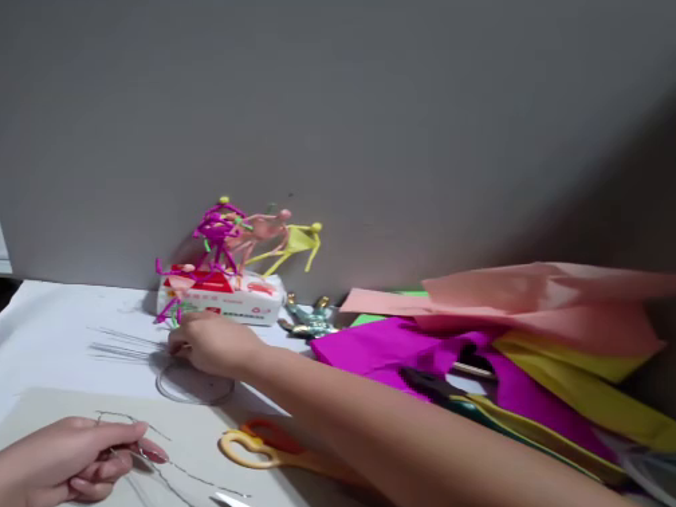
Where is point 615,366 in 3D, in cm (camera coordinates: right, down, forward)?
(25.5, 15.8, 55.4)

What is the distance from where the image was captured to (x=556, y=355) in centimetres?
54.6

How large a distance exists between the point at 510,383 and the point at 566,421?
0.059 metres

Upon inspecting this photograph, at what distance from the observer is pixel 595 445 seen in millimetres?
477

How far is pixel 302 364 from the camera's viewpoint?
1.179ft

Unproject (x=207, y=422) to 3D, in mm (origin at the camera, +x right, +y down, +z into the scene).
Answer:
(-104, 204, 353)

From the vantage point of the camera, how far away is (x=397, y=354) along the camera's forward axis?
0.539m

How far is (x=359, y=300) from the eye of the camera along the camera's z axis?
2.076 ft

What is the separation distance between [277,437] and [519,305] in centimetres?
32.0

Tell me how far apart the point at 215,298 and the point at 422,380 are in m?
0.259

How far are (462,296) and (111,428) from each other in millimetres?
439

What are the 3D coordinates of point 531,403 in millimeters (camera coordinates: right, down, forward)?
(181, 203, 510)

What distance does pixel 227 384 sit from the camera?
437 millimetres

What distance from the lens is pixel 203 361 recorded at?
388mm

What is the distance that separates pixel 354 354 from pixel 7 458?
39.9cm

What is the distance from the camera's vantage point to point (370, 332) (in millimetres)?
555

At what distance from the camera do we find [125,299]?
0.575 meters
